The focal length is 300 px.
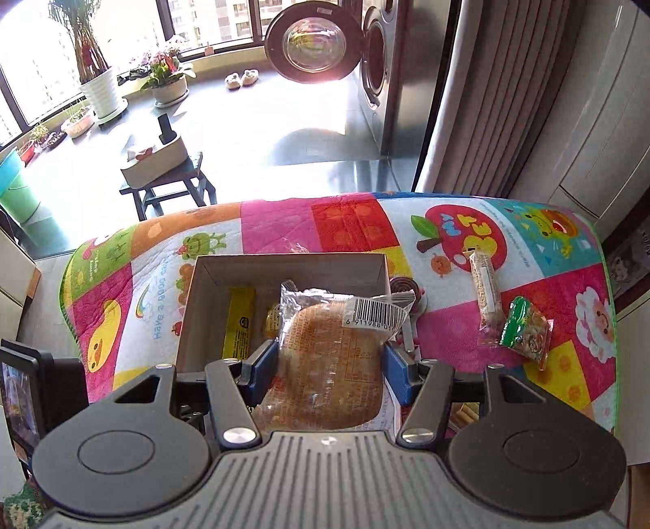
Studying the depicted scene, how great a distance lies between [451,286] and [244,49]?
2341 millimetres

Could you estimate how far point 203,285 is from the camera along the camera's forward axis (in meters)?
0.307

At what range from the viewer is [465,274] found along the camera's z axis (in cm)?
36.5

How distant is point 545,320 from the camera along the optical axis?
0.309 meters

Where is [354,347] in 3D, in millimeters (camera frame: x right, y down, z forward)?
(10, 30, 125)

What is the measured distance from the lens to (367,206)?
429 mm

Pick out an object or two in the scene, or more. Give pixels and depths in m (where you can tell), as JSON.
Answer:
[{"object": "green snack bag", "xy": [526, 334], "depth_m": 0.296}, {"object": "white tray", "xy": [157, 165], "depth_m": 0.860}, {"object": "dark spiral candy", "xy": [406, 287]}, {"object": "wrapped bread bun", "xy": [329, 366], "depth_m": 0.122}, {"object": "washing machine", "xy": [374, 65], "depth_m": 1.208}, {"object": "grain bar", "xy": [486, 293], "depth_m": 0.324}]

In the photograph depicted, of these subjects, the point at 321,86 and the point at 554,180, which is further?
the point at 321,86

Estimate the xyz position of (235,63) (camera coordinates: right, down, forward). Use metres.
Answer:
(-0.722, -1.613, 1.825)

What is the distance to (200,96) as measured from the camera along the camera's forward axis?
5.627ft

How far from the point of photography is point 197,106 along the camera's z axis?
1637 millimetres

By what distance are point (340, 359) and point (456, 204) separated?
407 mm

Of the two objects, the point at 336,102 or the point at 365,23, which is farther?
the point at 336,102

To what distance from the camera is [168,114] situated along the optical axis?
5.336 feet

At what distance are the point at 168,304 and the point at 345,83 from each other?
1.942 meters

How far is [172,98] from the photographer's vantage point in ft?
5.434

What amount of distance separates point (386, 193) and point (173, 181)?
0.797 metres

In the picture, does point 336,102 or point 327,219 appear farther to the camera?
point 336,102
